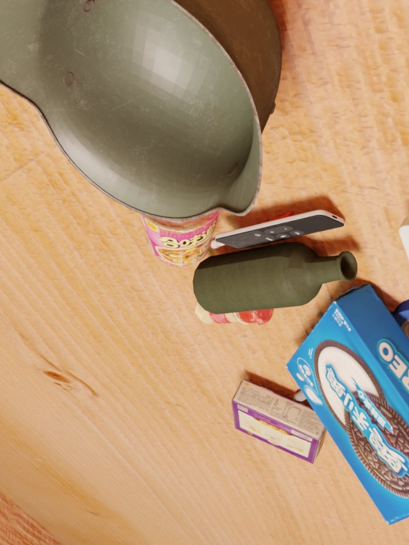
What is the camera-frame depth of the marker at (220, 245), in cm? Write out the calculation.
Edges: (211, 248), (290, 212)
Physical span across the line of sight ≈ 9.8 cm
Span in pixels = √((290 - 211)² + (248 - 212)²) = 87 px
Focal length ≈ 690 px
Depth = focal length × physical span / span in pixels = 690 × 9.8 / 87 = 77.7 cm
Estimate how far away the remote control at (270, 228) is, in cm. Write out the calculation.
Edges: (211, 246), (339, 217)
Physical span across the line of sight ≈ 13.9 cm
Span in pixels = √((339 - 211)² + (246 - 217)²) = 131 px
Depth = focal length × physical span / span in pixels = 690 × 13.9 / 131 = 73.2 cm
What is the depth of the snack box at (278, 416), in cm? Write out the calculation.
Edges: (232, 399), (322, 440)
Physical span across the line of sight ≈ 15.2 cm
Span in pixels = √((322 - 232)² + (440 - 399)²) = 99 px
Depth = focal length × physical span / span in pixels = 690 × 15.2 / 99 = 105.9 cm
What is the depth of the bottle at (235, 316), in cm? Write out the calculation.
Edges: (194, 312), (271, 317)
Physical span across the line of sight ≈ 9.9 cm
Span in pixels = √((271 - 194)² + (317 - 312)²) = 77 px
Depth = focal length × physical span / span in pixels = 690 × 9.9 / 77 = 88.7 cm
